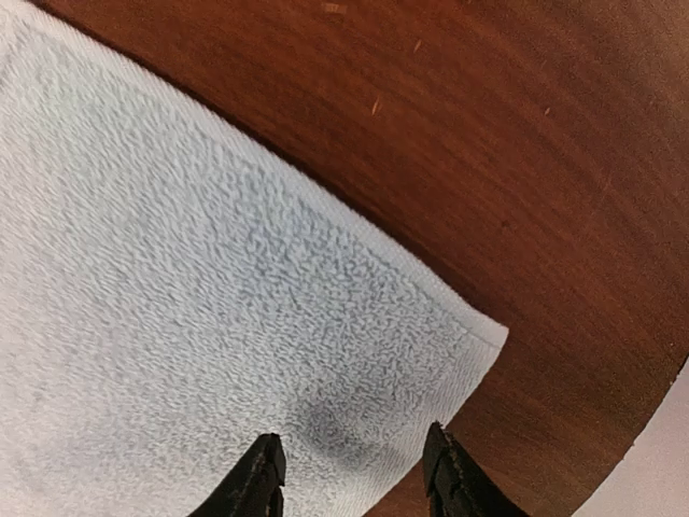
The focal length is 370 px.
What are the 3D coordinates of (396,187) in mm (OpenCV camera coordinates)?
(13, -19, 98)

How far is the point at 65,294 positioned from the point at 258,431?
78mm

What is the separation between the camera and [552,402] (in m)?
0.119

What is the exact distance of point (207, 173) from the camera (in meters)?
0.092

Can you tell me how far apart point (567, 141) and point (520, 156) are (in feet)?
0.069

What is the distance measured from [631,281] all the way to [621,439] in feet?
0.291

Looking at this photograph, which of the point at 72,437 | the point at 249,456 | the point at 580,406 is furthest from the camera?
the point at 580,406

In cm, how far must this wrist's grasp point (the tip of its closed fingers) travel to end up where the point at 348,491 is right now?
4.0

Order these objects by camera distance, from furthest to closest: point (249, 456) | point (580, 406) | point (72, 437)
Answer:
point (580, 406) > point (72, 437) > point (249, 456)

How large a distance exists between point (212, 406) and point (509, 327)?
9.9cm

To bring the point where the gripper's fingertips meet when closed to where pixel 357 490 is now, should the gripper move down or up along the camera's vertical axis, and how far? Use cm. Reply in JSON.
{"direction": "down", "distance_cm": 3.2}

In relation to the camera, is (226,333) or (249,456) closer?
(249,456)

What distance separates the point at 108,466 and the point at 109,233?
92 millimetres

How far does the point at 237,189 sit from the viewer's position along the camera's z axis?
0.093 m

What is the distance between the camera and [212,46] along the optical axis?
8.5cm

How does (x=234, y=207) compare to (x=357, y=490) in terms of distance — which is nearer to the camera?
(x=234, y=207)

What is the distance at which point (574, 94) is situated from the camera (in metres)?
0.099

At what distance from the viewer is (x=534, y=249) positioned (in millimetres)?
107

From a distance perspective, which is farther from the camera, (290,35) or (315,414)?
(315,414)

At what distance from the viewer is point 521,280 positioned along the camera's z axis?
0.354 feet

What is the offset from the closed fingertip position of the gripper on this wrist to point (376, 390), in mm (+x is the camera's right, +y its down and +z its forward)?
(7, -13, 17)

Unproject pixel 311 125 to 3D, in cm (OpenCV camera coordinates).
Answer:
(-1.0, -3.5, 9.3)

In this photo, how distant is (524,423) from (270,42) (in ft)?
0.510

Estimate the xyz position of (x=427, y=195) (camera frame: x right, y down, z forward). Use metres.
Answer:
(0.022, -0.017, 0.100)

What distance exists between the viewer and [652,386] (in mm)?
129

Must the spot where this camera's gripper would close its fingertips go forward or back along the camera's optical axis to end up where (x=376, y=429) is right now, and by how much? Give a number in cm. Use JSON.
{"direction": "forward", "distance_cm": 1.9}

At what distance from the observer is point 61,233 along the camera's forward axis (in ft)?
0.291
